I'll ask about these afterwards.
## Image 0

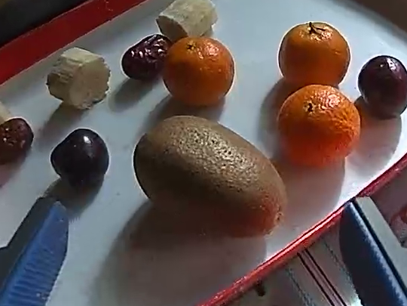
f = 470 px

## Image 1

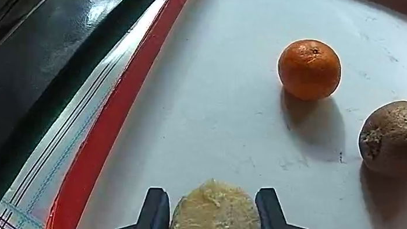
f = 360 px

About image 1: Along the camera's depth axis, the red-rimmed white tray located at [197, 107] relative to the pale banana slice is farther.
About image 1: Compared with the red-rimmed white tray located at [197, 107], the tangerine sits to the right in the photo.
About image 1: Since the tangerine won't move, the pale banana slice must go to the right in the image to meet it.
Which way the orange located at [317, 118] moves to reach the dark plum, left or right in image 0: right.
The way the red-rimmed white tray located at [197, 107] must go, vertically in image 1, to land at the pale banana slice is down.
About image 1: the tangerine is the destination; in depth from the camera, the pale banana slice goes farther
